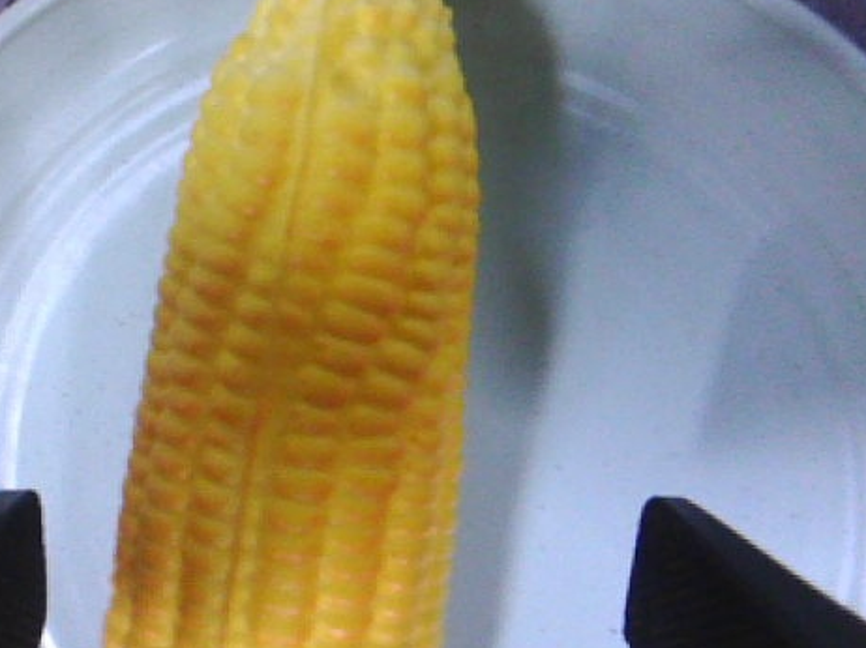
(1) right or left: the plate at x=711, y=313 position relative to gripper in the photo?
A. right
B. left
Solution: A
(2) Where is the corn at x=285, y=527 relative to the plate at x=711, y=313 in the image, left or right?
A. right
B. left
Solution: B
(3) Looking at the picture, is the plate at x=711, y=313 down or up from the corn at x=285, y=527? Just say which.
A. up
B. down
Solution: A
